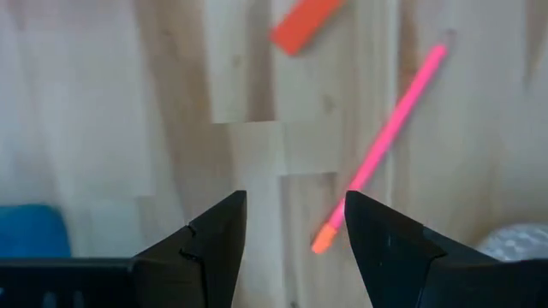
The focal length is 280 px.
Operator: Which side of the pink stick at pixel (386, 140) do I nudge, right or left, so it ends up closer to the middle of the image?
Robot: right
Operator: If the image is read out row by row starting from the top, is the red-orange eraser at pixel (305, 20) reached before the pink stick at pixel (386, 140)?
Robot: yes
